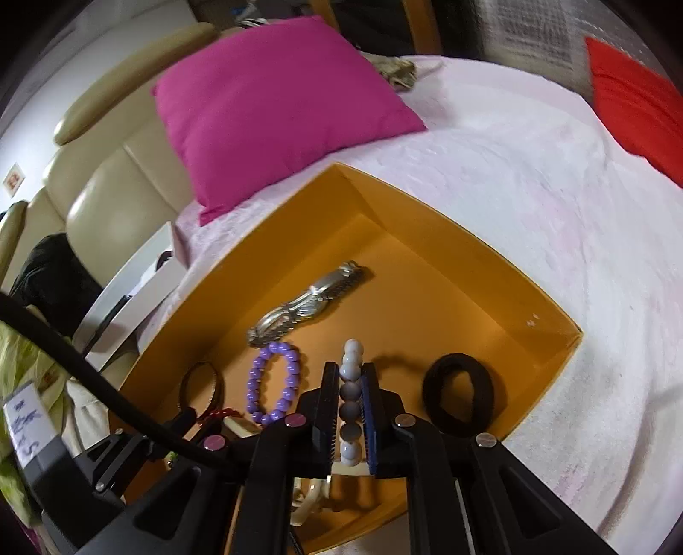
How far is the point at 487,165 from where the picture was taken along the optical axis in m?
0.247

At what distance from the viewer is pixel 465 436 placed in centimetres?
11.8

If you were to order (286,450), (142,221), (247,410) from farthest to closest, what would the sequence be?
(142,221), (247,410), (286,450)

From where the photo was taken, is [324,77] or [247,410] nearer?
[247,410]

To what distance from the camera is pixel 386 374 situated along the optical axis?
159 mm

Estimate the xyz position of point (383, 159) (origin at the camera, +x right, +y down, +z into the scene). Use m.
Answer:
(0.050, -0.185, 0.308)

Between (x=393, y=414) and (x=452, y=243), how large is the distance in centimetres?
10.0

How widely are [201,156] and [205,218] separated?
0.104 metres

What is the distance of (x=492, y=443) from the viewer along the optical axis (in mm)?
63

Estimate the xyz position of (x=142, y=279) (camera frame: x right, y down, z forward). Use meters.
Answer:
(-0.356, -0.037, 0.356)

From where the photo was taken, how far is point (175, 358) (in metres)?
0.211

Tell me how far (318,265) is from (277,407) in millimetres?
120

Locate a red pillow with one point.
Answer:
(636, 107)

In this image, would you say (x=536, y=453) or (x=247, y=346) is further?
(x=247, y=346)

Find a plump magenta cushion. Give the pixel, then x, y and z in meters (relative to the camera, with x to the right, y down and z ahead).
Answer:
(273, 103), at (-0.102, -0.277, 0.281)

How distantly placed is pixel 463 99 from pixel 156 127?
0.586 m

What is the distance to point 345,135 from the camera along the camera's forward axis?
1.090 feet

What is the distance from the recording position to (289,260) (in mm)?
222

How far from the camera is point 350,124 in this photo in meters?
0.324

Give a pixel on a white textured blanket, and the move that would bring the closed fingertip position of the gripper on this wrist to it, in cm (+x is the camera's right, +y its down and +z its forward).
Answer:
(512, 205), offset (16.0, -12.9, 7.7)
